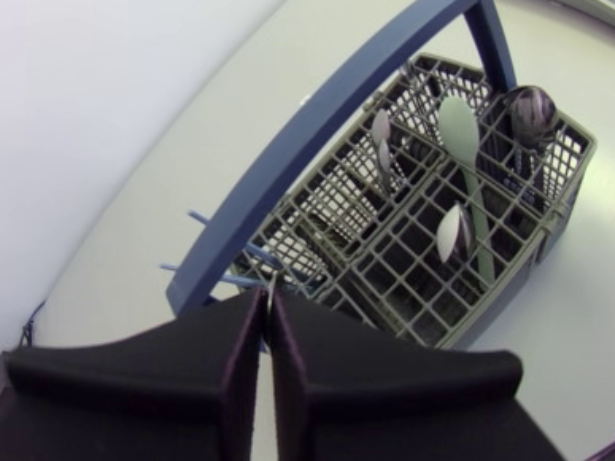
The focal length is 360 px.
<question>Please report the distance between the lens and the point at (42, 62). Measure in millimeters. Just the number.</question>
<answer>435</answer>
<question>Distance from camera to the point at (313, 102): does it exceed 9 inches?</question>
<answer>Nope.</answer>
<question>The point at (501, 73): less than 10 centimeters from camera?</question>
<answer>Nope.</answer>
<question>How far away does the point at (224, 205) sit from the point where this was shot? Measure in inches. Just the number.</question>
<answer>5.4</answer>
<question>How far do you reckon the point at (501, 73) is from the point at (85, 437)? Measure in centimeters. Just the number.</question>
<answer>23.2</answer>
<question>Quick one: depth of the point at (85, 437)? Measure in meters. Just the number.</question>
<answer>0.032</answer>
